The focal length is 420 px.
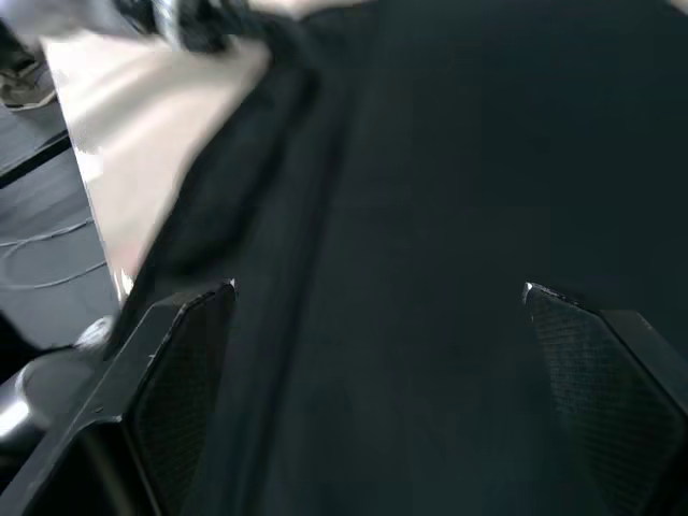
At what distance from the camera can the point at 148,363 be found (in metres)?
0.064

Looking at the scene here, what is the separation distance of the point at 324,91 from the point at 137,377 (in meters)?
0.275

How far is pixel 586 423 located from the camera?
0.255 feet

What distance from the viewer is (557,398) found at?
0.290ft

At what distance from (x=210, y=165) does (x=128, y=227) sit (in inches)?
2.96

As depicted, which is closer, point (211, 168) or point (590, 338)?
point (590, 338)

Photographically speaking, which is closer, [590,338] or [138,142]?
[590,338]

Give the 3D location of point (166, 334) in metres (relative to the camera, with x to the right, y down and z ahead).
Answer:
(-0.029, 0.013, 0.069)

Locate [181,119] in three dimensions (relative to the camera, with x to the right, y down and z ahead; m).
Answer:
(-0.142, -0.118, 0.368)

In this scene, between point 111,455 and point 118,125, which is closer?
point 111,455

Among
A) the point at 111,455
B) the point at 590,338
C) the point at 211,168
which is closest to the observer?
the point at 111,455

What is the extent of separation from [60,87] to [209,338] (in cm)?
51.2

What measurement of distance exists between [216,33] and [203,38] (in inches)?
0.45

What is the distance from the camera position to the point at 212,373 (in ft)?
0.274

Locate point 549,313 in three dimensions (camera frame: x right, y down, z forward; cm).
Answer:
(4.6, 1.3, 9.2)

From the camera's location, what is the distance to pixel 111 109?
1.339 feet

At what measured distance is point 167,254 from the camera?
273 mm

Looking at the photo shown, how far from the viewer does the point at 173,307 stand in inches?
3.02

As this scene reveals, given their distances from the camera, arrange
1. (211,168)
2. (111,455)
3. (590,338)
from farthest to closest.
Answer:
(211,168) > (590,338) > (111,455)

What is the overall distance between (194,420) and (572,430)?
72mm

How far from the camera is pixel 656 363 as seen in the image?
0.065 m

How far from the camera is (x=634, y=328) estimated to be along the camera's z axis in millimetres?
73

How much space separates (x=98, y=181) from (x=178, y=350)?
0.336 m
